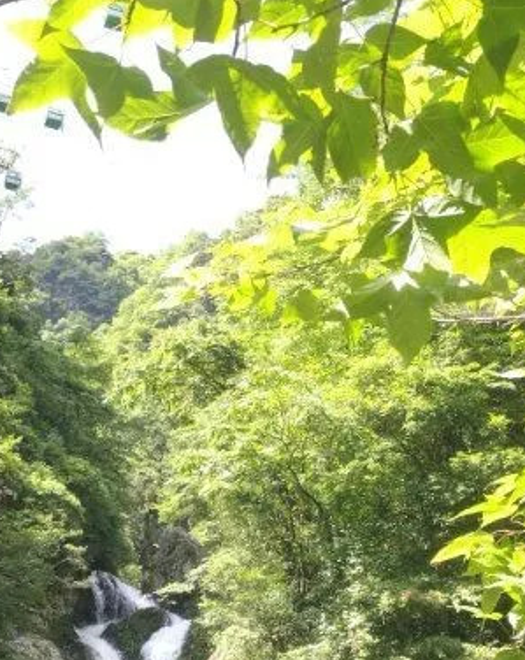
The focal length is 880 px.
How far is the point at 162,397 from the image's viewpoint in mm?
16383

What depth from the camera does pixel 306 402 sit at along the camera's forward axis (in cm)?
1278

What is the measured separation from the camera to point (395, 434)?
13.4m

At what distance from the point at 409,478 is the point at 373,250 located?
12775 millimetres

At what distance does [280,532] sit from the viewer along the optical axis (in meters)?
14.6

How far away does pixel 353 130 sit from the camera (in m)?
1.04

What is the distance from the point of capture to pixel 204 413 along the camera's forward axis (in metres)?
14.4

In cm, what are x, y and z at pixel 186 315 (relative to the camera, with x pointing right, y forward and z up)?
(-261, 3065, 47)

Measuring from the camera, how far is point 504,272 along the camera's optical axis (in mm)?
1339

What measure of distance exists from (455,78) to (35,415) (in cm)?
2261

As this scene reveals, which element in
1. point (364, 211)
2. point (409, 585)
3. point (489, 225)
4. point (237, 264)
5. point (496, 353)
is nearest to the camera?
point (489, 225)

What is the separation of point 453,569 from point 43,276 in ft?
159

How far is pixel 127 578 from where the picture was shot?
27882 mm

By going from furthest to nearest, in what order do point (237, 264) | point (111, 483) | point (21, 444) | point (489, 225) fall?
point (111, 483) → point (21, 444) → point (237, 264) → point (489, 225)

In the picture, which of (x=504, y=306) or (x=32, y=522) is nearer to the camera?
(x=504, y=306)

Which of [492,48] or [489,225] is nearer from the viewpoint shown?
[492,48]

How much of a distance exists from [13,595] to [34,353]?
11.7 metres

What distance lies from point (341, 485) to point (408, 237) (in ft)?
41.3

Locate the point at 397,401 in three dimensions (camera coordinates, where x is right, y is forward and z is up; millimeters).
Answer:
(1933, 12656, -1030)

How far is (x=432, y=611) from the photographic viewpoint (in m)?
12.4

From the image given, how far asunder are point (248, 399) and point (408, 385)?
242 centimetres

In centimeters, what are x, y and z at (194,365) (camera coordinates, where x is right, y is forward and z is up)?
(-123, 1587, -66)
